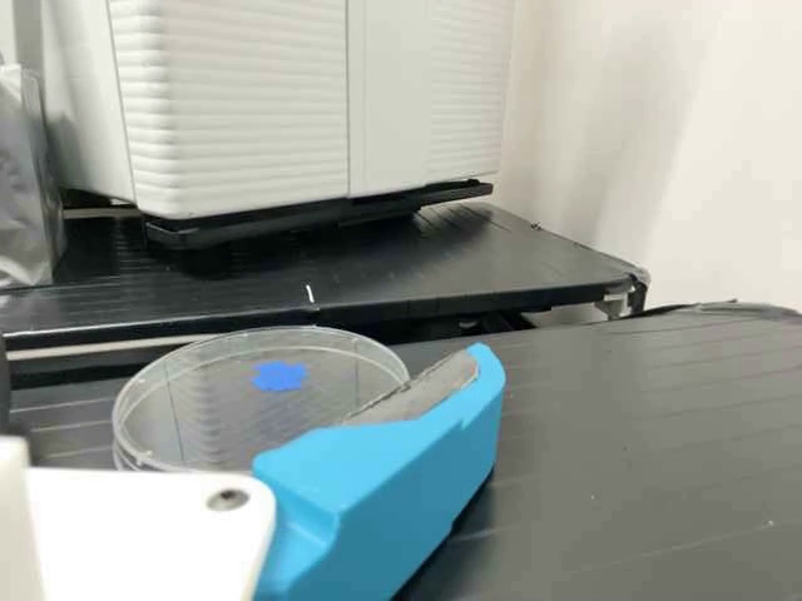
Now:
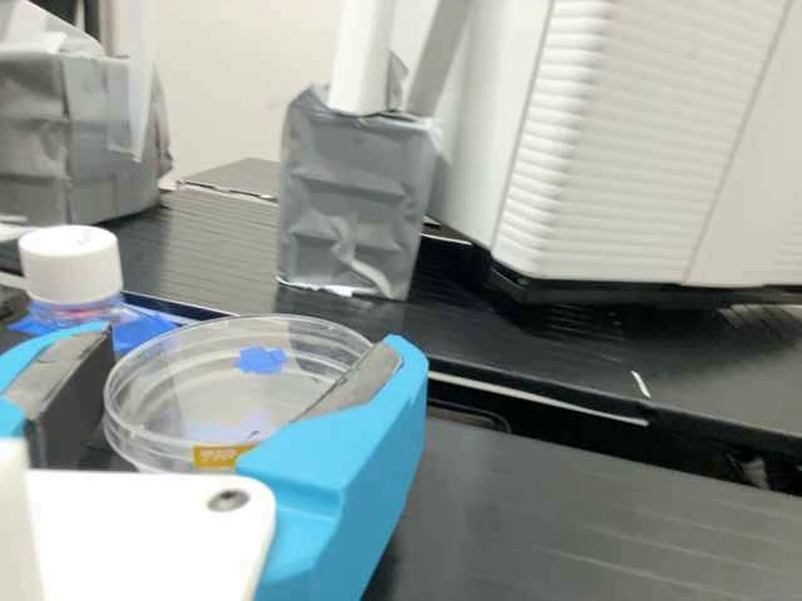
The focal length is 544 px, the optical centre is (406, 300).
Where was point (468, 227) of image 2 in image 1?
[109, 185]
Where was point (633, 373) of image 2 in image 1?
[306, 287]
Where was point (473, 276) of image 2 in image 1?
[154, 241]
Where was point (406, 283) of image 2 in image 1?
[47, 262]
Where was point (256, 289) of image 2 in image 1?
out of view
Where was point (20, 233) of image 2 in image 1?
out of view
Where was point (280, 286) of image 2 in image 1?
out of view
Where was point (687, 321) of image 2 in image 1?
[374, 233]
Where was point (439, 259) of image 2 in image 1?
[117, 234]
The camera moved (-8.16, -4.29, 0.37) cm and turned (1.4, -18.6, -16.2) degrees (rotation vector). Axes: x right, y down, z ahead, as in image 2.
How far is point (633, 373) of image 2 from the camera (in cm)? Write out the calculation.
In image 1: (306, 287)
Lens distortion: small
With the camera's turn undone = (306, 287) rotated by (-1.4, 18.6, 16.2) degrees = (488, 298)
Parallax in x = 488 − 633 = -145 px
Pixels from centre = 488 − 406 = 82 px
Depth = (focal length × move right − pixels from centre × move ahead) / parallax = (544 × (-8.16) − 82 × 0.37) / (-145) = (-4439.04 − 30.34) / (-145) = -4469.38 / (-145) = 30.8 cm
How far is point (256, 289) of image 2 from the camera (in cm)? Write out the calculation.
In image 1: out of view, so can't triangulate
Depth ≈ 35.2 cm
